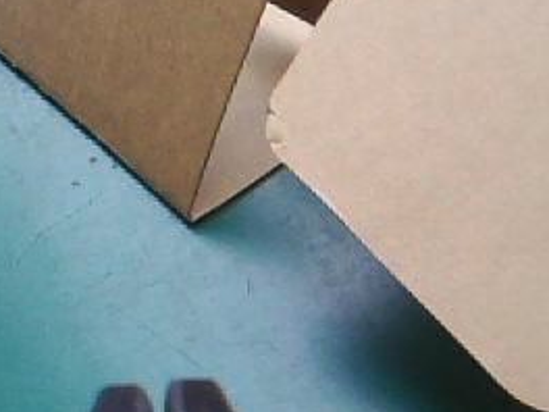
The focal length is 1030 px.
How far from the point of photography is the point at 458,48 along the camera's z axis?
0.920 feet

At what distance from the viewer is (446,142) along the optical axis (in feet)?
0.920

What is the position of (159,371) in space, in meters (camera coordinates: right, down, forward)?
(-0.038, 0.054, 0.337)

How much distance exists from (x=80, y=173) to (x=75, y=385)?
99 mm

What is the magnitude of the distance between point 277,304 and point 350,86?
0.087m

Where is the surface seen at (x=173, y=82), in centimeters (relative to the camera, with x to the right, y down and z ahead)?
(-3.7, -4.6, 37.9)

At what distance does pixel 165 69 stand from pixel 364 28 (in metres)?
0.108

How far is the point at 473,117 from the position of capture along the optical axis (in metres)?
0.277

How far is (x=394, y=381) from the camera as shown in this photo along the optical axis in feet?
1.059

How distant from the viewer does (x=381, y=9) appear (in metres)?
0.294

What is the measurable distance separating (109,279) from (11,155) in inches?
3.37

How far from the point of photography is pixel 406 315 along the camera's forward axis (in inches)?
13.31

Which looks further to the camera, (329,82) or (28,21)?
(28,21)

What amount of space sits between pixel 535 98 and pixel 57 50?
22.7 centimetres

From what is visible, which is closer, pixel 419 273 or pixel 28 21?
pixel 419 273

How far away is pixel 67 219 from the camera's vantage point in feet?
1.271

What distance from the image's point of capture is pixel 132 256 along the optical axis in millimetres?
370

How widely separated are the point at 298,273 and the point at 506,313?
0.322 ft

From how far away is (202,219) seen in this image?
0.378 metres

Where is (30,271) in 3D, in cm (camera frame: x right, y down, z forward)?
(-9.0, 2.4, 37.3)
